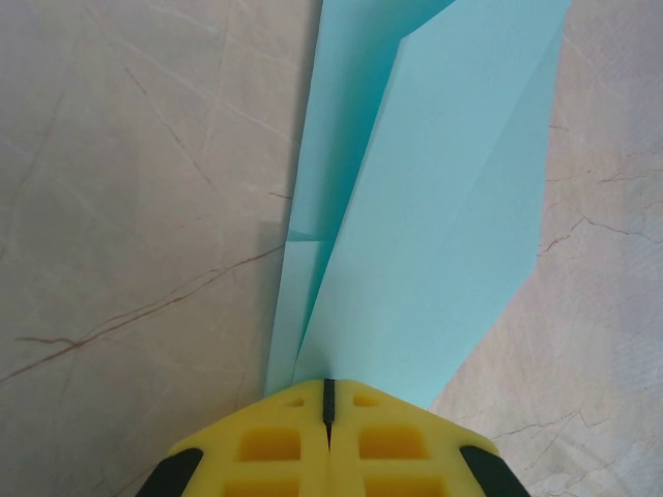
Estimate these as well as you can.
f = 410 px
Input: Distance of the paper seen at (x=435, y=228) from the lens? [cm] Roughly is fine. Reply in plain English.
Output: That's 11 centimetres.
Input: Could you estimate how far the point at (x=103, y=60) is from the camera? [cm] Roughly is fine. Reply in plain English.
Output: Roughly 6 centimetres.
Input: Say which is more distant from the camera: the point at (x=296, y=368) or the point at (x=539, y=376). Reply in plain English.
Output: That would be the point at (x=539, y=376).
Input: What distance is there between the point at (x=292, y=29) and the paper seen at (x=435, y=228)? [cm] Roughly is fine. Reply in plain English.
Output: Close to 6 centimetres.
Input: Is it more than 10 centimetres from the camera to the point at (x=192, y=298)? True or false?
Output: false
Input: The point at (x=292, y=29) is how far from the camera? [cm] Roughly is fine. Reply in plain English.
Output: Maybe 8 centimetres.
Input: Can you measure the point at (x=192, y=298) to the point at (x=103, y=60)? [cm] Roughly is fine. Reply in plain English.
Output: I'd say 4 centimetres.
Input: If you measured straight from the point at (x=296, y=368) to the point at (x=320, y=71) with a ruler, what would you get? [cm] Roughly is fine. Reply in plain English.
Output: Around 6 centimetres.
